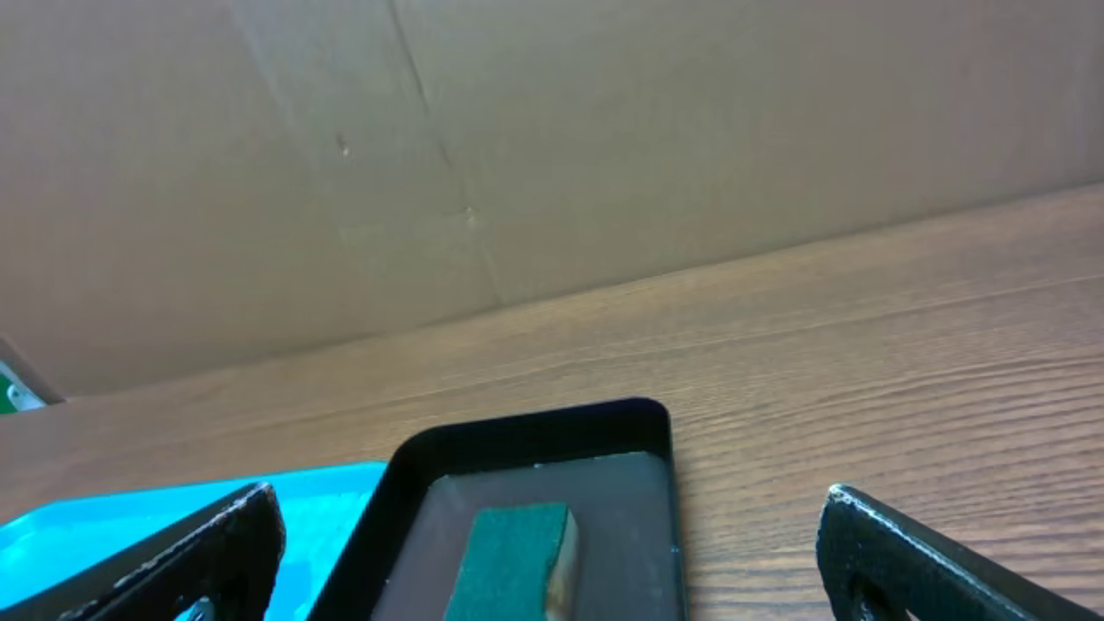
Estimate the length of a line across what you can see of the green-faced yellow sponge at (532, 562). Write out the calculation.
Real span: about 5.8 cm
Edges: (463, 562), (575, 562)
Span in the image = 575 - 463 = 112 px
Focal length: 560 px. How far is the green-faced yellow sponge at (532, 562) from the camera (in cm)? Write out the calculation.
Distance from the camera = focal length * real span / span in the image = 560 * 5.8 / 112 = 29.0 cm
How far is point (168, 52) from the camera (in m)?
0.55
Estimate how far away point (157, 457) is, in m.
0.57
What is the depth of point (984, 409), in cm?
32.7
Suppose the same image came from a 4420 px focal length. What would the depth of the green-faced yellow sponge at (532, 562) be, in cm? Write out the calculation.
Distance from the camera = focal length * real span / span in the image = 4420 * 5.8 / 112 = 228.9 cm
